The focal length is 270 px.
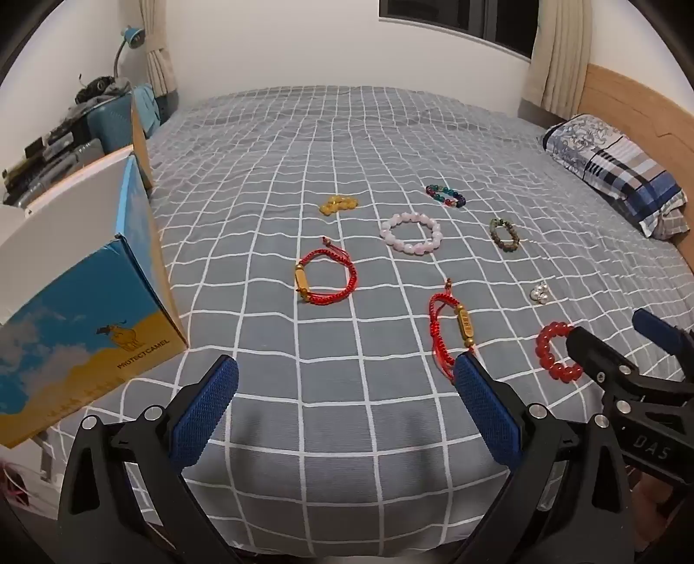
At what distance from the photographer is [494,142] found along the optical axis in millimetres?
735

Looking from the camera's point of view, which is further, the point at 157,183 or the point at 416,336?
the point at 157,183

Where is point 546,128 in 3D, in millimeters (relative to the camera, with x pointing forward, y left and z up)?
(1003, -1165, 904)

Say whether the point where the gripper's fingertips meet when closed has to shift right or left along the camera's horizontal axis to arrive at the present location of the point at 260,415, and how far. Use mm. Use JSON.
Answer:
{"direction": "left", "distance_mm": 57}

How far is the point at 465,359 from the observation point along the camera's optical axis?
0.329 feet

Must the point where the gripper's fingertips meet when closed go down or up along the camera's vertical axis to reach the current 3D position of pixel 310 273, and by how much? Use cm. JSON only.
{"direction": "up", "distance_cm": 4.7}

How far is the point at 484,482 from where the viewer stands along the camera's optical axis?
127 millimetres

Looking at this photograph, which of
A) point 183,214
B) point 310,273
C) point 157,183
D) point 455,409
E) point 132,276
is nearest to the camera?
point 132,276

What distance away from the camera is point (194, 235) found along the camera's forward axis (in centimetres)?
29.2

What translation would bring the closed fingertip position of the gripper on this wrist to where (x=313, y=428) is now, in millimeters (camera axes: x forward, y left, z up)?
(27, 21, -60)

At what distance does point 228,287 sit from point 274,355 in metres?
0.087

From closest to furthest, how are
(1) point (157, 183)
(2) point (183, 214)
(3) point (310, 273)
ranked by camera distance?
(3) point (310, 273), (2) point (183, 214), (1) point (157, 183)

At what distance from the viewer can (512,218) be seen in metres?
0.355

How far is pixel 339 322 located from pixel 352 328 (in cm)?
1.2

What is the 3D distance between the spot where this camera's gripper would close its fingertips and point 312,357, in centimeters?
7.4

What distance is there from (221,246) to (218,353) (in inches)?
5.41

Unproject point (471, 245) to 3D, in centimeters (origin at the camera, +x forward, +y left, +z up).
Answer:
(29.7, -15.4, 4.8)

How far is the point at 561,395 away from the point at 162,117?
5.116 feet

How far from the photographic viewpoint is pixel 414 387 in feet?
0.592

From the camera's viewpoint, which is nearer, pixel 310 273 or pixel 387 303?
pixel 387 303

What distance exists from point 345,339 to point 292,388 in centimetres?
5.9

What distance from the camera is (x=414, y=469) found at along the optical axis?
14.1 cm

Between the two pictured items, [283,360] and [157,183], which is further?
[157,183]

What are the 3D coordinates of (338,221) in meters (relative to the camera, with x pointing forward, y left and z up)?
(0.321, 0.008, 0.078)

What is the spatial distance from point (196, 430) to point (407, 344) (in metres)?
0.170

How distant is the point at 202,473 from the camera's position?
12.7 centimetres

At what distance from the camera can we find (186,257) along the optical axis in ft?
0.869
